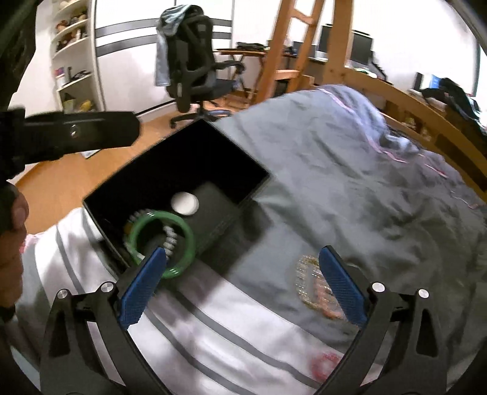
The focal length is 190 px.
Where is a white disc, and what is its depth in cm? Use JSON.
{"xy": [184, 204], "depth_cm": 22.7}
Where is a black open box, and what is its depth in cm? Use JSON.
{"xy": [243, 170], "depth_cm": 22.5}
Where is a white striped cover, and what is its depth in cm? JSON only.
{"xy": [213, 334], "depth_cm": 14.5}
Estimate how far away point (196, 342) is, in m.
0.14
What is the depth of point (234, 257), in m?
0.21
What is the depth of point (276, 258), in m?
0.21
